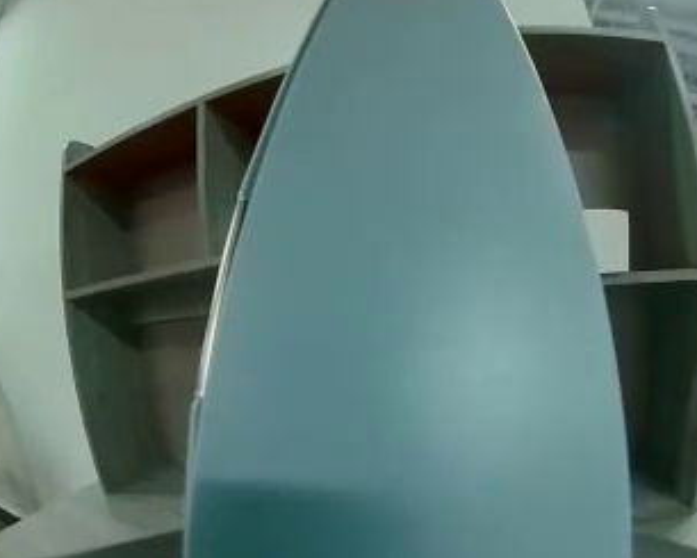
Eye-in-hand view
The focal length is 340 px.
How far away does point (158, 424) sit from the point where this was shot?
About 22.8 in.
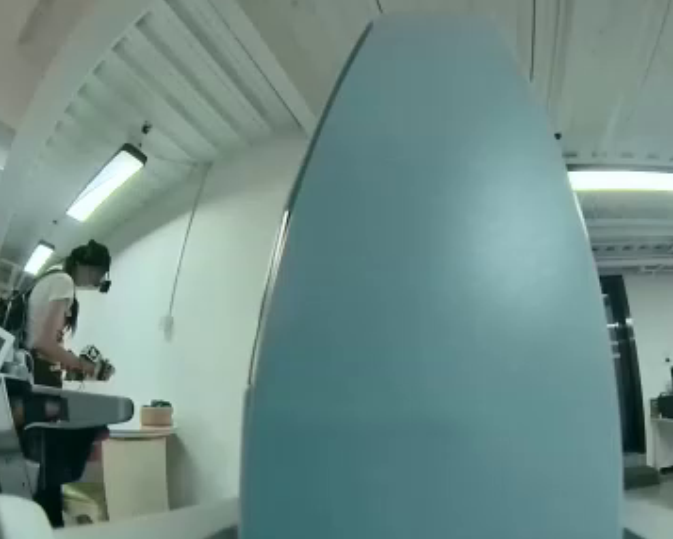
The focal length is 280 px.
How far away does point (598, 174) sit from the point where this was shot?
About 48.3 in.
